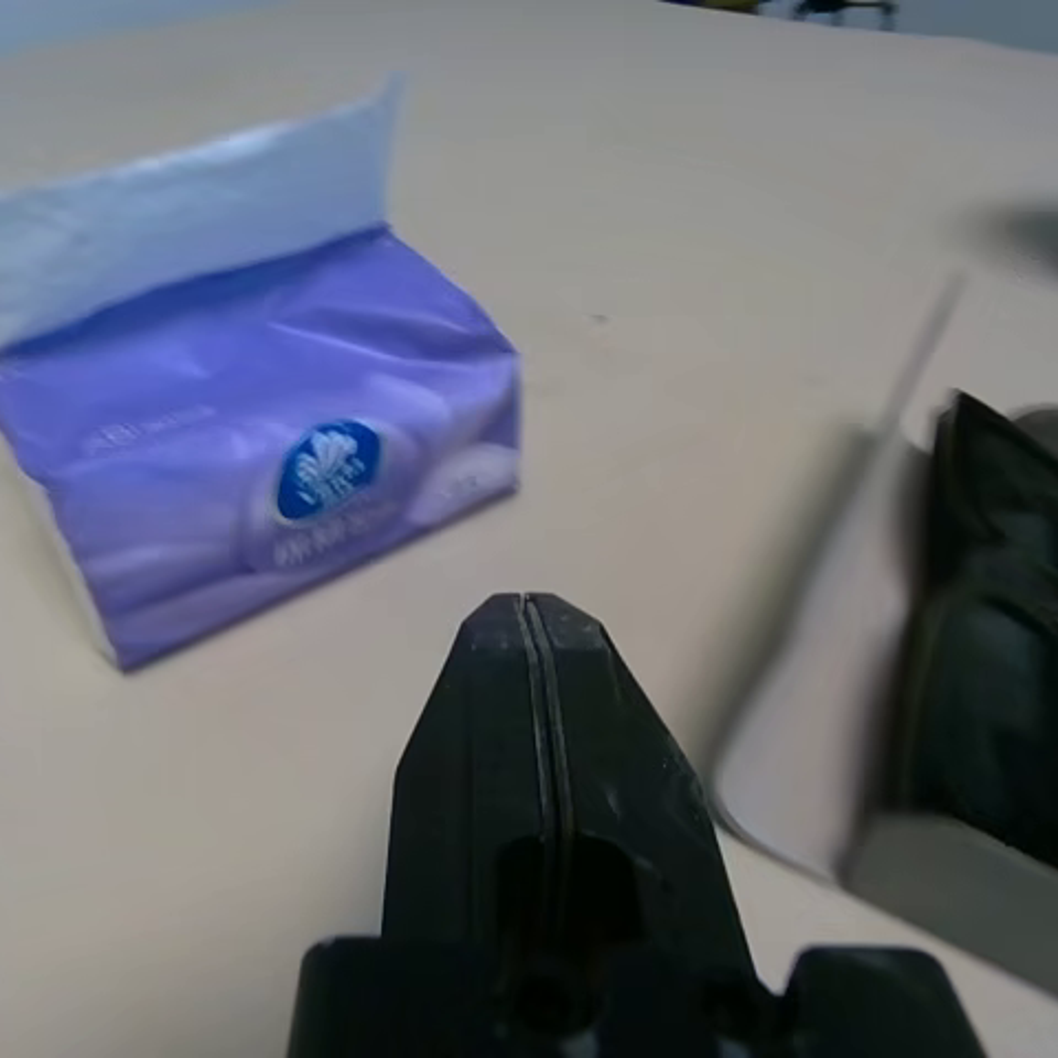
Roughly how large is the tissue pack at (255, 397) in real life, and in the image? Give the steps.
Actual size ≈ 10.2 cm
Edges: (146, 160), (337, 574)
Apparent size = sqrt((337 - 146)^2 + (574 - 160)^2) = 456 px
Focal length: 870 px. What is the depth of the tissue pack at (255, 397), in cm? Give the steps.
Depth = focal length * actual size / apparent size = 870 * 10.2 / 456 = 19.5 cm
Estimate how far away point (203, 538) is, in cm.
19.0
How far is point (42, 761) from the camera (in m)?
0.187
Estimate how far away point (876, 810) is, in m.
0.150
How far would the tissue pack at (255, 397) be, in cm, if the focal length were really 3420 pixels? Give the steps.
Depth = focal length * actual size / apparent size = 3420 * 10.2 / 456 = 76.5 cm
